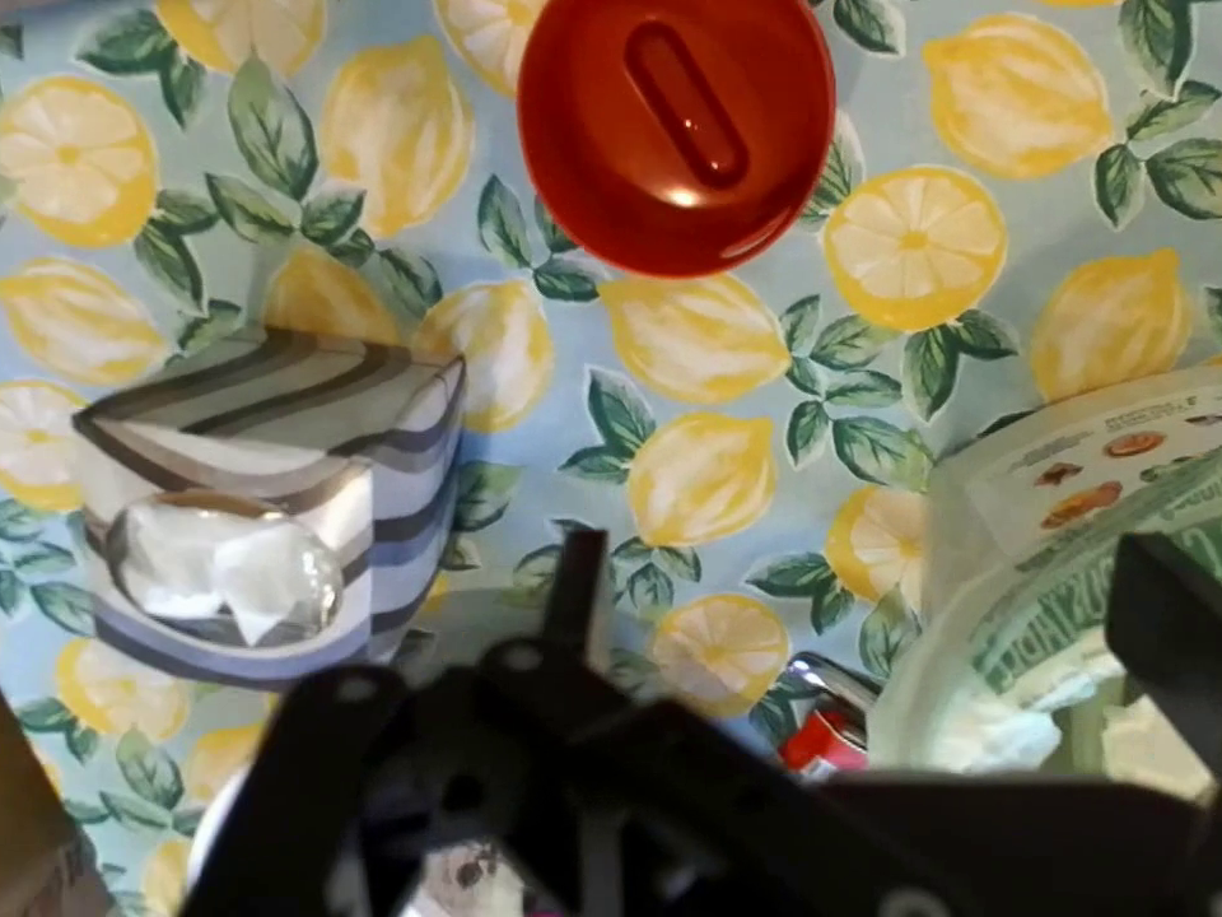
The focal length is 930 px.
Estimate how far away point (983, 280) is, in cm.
42.8
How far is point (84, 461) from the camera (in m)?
0.34
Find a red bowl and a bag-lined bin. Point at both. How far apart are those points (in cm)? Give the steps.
Red bowl: at (675, 142), depth: about 39.8 cm
Bag-lined bin: at (1041, 470), depth: about 37.3 cm
Difference across the image: about 20.3 cm
Depth difference = 39.8 - 37.3 = 2.5 cm
Distance = sqrt(difference across the image^2 + depth difference^2) = sqrt(20.3^2 + 2.5^2) = 20.5 cm
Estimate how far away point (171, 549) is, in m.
0.35
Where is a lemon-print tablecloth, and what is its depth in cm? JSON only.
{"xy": [1017, 101], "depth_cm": 39.7}
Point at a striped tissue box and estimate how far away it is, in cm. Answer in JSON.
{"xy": [255, 470], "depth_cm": 33.4}
